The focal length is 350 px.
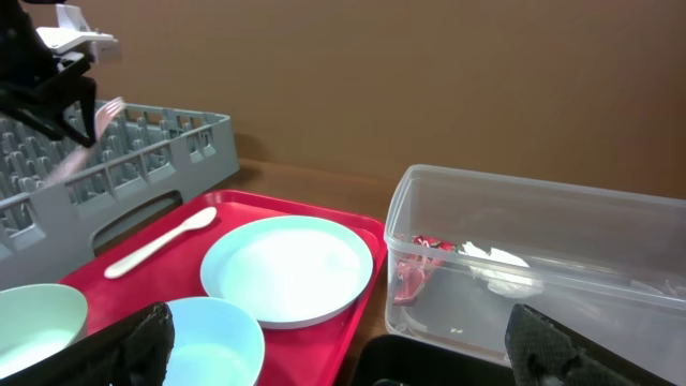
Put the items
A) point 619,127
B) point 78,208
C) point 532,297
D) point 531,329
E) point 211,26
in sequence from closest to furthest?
1. point 531,329
2. point 532,297
3. point 78,208
4. point 619,127
5. point 211,26

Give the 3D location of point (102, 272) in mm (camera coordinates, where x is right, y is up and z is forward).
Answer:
(-260, -89, 378)

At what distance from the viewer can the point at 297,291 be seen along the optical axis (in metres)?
0.363

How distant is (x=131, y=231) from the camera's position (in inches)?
17.87

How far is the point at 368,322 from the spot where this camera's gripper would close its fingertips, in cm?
25.4

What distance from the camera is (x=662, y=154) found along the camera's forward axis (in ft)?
1.592

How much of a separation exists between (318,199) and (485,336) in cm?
33.2

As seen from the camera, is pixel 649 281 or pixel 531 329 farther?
pixel 649 281

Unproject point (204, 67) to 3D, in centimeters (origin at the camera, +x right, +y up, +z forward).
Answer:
(-26.0, 24.0, 66.4)

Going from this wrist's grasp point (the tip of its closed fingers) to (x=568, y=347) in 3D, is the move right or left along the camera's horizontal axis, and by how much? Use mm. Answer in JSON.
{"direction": "right", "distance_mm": 47}

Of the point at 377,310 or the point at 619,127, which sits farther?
the point at 619,127

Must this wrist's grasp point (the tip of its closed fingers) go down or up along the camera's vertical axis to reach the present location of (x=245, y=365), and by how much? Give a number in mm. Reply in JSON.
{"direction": "down", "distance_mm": 99}

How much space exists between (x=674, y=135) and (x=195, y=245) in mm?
657

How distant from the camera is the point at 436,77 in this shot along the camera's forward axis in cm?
54.2

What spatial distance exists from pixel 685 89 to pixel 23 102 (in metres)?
0.758

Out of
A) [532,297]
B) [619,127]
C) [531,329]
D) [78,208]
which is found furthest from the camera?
[619,127]

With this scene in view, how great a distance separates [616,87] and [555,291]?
385mm

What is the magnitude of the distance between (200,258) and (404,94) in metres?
0.392

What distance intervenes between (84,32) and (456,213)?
464 mm

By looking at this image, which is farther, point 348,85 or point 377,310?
point 348,85

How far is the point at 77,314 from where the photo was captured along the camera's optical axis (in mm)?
281

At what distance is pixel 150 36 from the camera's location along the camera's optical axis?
67.5cm

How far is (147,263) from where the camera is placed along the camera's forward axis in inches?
15.67

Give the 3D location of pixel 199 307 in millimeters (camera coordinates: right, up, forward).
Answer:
(-114, -94, 283)

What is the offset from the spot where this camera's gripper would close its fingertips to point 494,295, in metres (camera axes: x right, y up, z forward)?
(0.119, -0.044, 0.170)

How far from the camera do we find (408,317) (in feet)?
1.051

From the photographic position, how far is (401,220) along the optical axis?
338mm
